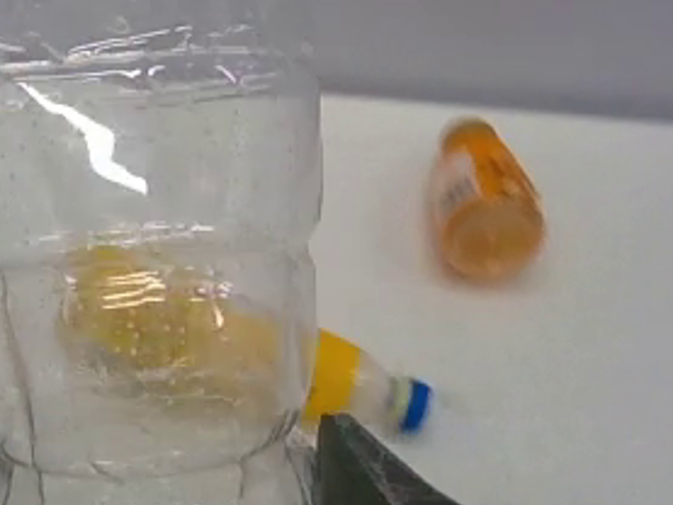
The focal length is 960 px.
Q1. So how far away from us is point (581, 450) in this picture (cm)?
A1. Estimated at 58.0cm.

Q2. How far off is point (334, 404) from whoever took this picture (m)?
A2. I'd estimate 0.534m.

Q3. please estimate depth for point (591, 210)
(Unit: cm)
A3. It's about 70.1cm away.

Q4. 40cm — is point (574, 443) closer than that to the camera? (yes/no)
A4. no

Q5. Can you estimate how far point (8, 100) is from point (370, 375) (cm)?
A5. The distance is about 43.4cm.

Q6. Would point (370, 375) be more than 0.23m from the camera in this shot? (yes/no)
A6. yes

